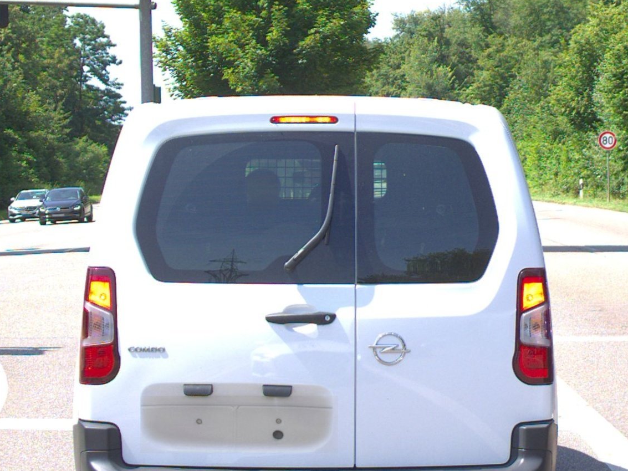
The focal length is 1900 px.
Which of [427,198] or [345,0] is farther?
[345,0]

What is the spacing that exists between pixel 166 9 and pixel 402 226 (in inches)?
1410

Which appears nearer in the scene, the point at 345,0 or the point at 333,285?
the point at 333,285

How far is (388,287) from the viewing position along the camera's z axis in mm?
6625

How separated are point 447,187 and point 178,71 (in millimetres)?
43371

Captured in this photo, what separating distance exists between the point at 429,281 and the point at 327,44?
4143cm

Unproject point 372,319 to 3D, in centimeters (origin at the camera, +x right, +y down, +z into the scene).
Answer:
(20, 29, 662)

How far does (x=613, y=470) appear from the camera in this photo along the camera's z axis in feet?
32.0

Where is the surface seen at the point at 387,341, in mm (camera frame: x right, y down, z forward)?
(254, 364, 6575)

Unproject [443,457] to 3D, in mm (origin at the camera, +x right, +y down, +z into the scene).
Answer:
(451, 770, 6626)

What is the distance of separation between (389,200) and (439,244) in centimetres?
153

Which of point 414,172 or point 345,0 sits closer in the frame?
point 414,172

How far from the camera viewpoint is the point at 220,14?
49570 millimetres

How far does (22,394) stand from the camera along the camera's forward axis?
13021mm

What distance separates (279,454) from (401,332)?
0.60m

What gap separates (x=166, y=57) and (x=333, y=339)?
35.7 meters

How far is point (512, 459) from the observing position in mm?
6660

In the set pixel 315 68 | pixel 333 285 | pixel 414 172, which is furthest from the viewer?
pixel 315 68

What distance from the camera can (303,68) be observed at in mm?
48493

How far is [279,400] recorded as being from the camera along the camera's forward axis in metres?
6.60

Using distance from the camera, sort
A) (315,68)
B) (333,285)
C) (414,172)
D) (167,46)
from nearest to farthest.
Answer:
(333,285) → (414,172) → (167,46) → (315,68)

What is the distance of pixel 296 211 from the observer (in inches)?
321

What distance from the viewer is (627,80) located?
71.3m
